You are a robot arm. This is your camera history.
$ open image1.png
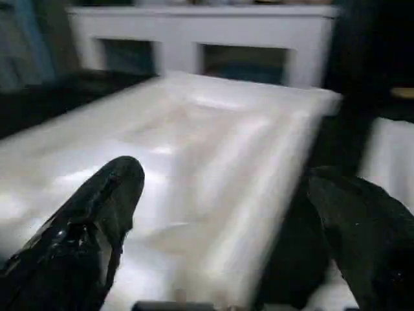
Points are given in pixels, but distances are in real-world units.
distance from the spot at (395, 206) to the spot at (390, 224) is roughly 0.8cm
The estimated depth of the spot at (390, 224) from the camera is 6.8cm.
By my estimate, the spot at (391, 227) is 6.7cm from the camera.
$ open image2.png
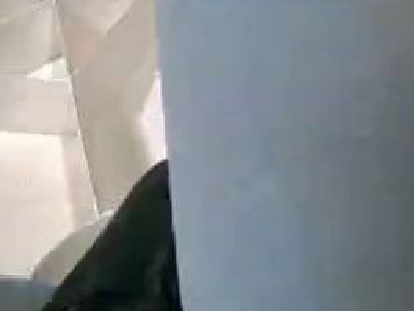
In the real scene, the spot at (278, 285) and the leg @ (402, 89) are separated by 2.3cm, point to point.
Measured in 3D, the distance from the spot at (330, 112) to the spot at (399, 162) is 0.7cm.
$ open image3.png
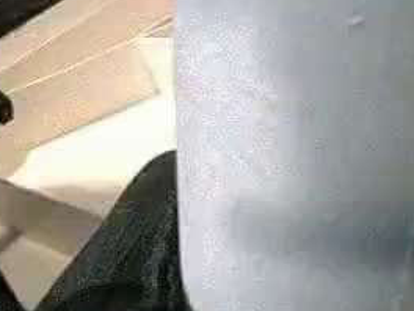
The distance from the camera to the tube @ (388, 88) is 5.1cm.
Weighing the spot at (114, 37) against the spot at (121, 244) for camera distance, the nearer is the spot at (121, 244).
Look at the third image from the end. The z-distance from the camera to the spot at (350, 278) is 8.0cm.
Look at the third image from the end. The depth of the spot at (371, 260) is 7.2cm.
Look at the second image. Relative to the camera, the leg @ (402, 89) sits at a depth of 4.4cm.
